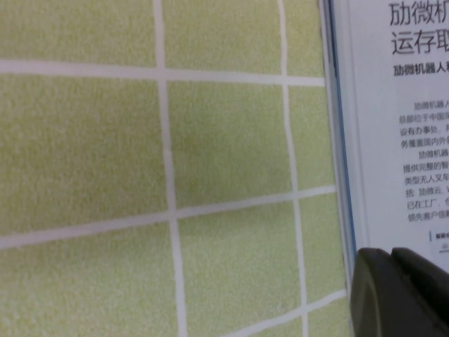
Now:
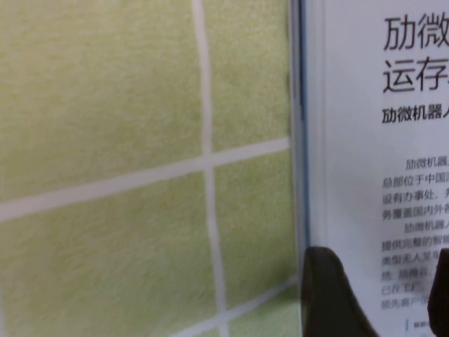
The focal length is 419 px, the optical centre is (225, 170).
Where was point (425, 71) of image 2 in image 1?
[420, 39]
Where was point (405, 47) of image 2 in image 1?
[404, 23]
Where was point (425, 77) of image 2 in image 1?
[420, 44]
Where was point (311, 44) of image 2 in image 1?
[346, 16]
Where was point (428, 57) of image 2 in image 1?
[421, 30]
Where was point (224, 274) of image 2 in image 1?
[295, 165]
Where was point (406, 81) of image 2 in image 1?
[408, 46]
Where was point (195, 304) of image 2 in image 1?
[277, 181]
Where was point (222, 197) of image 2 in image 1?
[293, 108]
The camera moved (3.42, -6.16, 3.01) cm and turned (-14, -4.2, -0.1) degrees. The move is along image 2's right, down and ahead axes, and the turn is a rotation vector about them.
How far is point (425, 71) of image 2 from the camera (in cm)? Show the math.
Match in image 1: (420, 39)
Lens distortion: small
Corrected for the turn = (420, 39) rotated by (14, 4.2, 0.1) degrees = (486, -94)
Disparity in y = -94 - 71 = -165 px
Pixels from centre = -94 - 170 = -264 px
Depth = (focal length * move down - pixels from centre * move ahead) / disparity = (419 * (-6.16) - (-264) * 3.01) / (-165) = (-2581.04 - (-794.64)) / (-165) = -1786.4 / (-165) = 10.8 cm
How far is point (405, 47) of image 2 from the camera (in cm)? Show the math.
Match in image 1: (404, 23)
Lens distortion: small
Corrected for the turn = (404, 23) rotated by (14, 4.2, 0.1) degrees = (469, -114)
Disparity in y = -114 - 47 = -161 px
Pixels from centre = -114 - 170 = -284 px
Depth = (focal length * move down - pixels from centre * move ahead) / disparity = (419 * (-6.16) - (-284) * 3.01) / (-161) = (-2581.04 - (-854.84)) / (-161) = -1726.2 / (-161) = 10.7 cm
